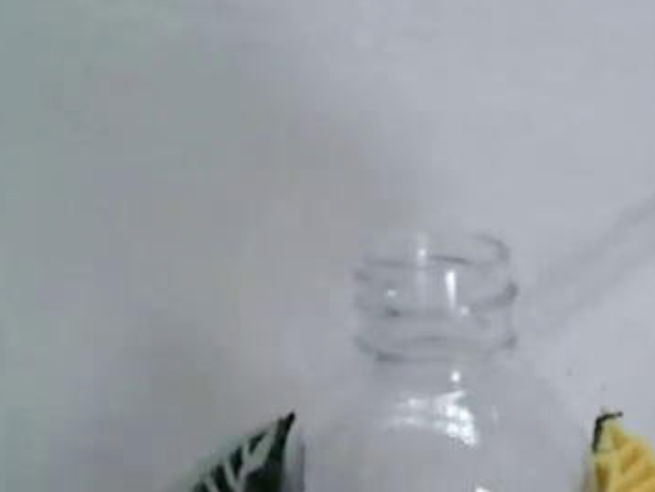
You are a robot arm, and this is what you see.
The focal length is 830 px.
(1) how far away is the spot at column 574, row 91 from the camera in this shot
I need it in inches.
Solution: 7.5 inches
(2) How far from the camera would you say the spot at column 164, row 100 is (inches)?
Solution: 8.6 inches
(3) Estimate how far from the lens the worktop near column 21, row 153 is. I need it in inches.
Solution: 9.0 inches
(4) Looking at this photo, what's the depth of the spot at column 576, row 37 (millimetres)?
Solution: 190 millimetres
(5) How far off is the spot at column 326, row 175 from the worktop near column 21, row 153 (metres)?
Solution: 0.083 metres
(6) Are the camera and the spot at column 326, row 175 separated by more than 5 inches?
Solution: Yes
